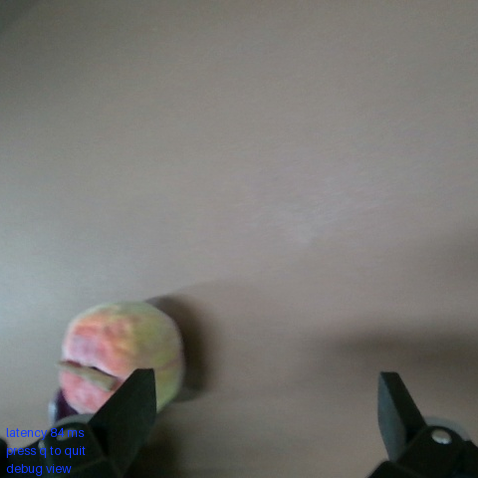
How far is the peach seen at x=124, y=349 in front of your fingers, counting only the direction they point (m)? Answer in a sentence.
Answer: Projected onto the approach axis, the distance from the fingertips to the peach seen at x=124, y=349 comes to 0.059 metres.
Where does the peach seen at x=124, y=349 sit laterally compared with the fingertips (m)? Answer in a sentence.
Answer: Measured left/right from the fingertips, the peach seen at x=124, y=349 sits 0.088 metres left.
